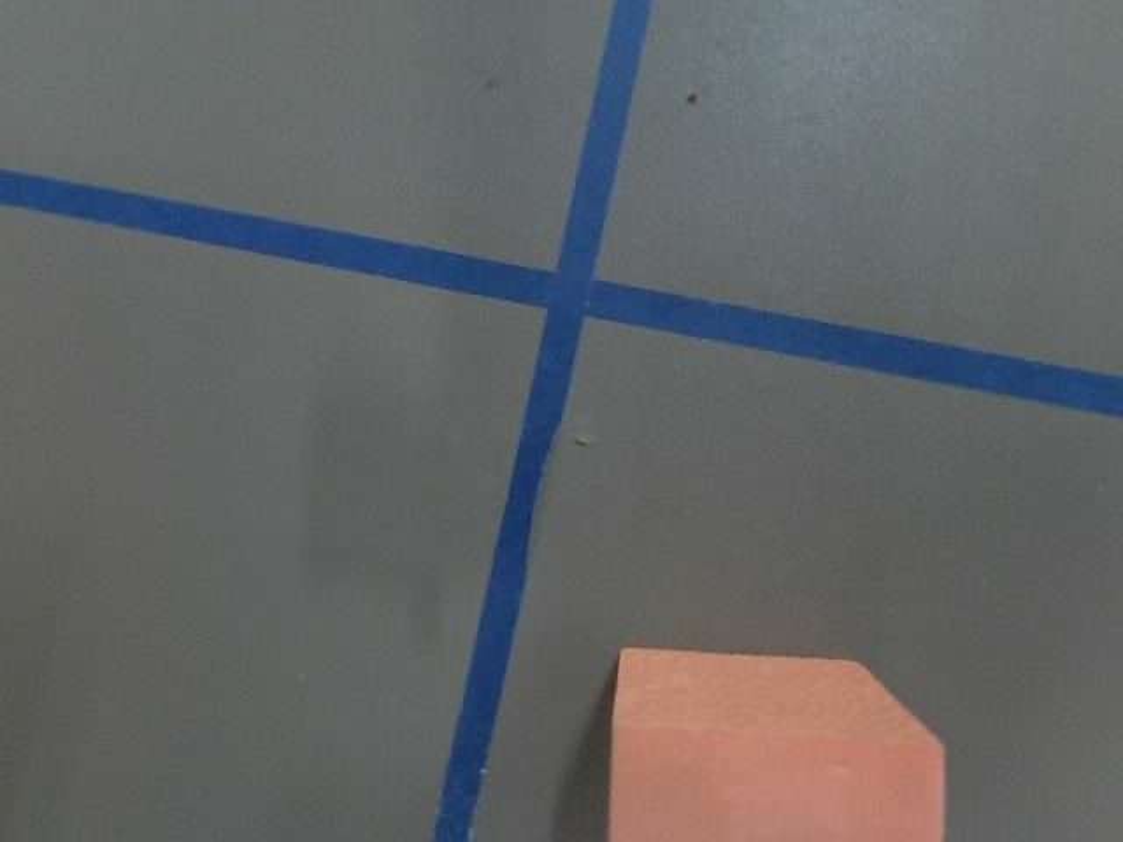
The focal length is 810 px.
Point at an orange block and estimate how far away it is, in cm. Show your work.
Location: (734, 746)
Opposite edges: (613, 745), (941, 745)
Apparent size = 941 − 613 = 328 px
True size ≈ 5.9 cm
Distance from the camera = focal length × true size ÷ apparent size = 810 × 5.9 ÷ 328 = 14.6 cm
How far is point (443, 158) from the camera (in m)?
0.22
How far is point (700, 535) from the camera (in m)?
0.21
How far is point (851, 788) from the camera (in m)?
0.14
